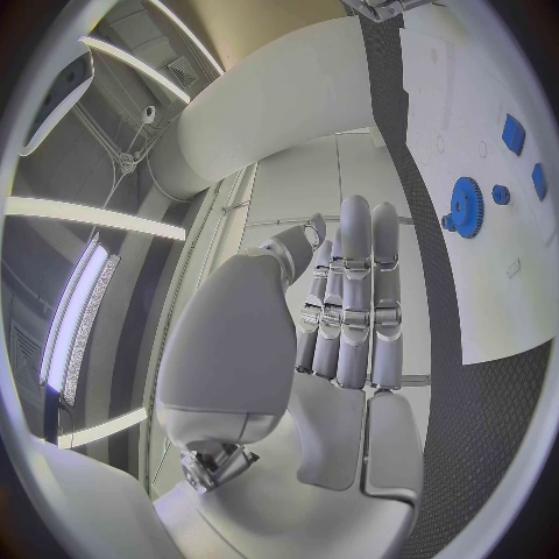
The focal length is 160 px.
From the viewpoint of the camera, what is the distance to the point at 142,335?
109.7cm

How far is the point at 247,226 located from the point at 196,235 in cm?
69.0

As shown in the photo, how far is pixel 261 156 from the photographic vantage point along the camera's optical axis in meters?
1.220

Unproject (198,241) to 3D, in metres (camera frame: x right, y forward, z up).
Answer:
(-0.912, 1.577, 0.349)

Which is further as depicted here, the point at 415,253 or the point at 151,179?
the point at 151,179

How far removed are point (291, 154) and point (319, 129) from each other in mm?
511

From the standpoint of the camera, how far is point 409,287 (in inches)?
30.80

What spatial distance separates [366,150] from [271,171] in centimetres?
93.0

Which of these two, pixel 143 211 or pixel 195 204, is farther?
pixel 195 204

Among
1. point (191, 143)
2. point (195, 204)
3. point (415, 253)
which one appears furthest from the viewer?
point (195, 204)

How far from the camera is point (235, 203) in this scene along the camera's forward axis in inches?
72.22

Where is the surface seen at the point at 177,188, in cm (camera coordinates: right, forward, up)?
(-111.1, 136.7, 79.6)

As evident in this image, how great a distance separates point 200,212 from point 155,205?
1.675 feet

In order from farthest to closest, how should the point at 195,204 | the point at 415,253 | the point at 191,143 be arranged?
the point at 195,204 → the point at 191,143 → the point at 415,253

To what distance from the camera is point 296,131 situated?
101.4 centimetres

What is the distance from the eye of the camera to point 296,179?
1295 millimetres

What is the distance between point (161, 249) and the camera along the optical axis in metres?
1.350

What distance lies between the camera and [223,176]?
1.383m

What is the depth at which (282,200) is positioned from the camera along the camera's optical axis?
4.142 ft

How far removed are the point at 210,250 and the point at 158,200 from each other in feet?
2.423

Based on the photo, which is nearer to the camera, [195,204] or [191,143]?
[191,143]

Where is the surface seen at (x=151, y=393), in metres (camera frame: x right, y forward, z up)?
(-1.128, 0.972, -0.777)

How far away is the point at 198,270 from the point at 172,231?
0.520 meters
